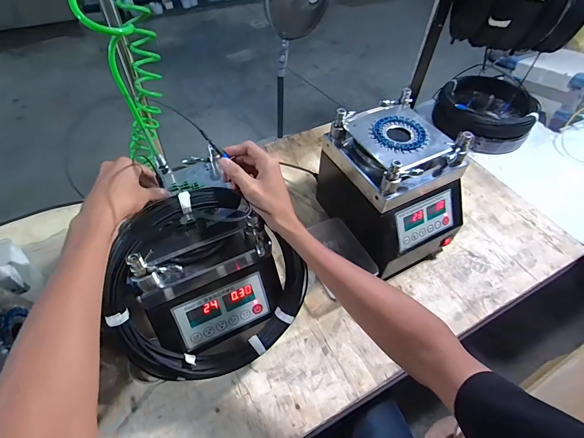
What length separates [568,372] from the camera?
830mm

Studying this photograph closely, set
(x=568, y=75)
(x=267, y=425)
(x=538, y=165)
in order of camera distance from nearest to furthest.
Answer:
(x=267, y=425) < (x=568, y=75) < (x=538, y=165)

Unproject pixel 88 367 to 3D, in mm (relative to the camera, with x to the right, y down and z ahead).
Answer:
(-181, 133, 292)

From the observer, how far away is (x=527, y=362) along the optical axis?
1.394 meters

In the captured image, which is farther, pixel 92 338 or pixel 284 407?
pixel 284 407

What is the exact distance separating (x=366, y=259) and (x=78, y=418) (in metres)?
0.589

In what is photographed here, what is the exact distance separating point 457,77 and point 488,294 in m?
0.810

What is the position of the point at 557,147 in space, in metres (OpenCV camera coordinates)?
(0.907, -0.243, 1.118)

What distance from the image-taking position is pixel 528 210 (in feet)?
2.972

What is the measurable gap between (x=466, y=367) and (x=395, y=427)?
1.276ft

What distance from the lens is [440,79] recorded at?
1.139 metres

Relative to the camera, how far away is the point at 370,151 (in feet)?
2.111

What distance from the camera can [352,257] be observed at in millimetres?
788

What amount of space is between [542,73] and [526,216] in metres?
0.611

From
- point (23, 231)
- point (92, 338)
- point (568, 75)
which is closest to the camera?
point (92, 338)

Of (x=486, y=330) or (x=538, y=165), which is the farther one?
(x=486, y=330)

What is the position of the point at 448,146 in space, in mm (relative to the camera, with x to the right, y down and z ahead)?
(312, -143, 652)

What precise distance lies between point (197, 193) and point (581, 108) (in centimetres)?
133.6

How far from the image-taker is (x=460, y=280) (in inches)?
30.41

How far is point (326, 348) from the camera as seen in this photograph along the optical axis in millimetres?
666

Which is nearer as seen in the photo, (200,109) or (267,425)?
(267,425)

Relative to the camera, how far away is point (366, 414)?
0.687 metres

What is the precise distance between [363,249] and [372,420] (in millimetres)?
346
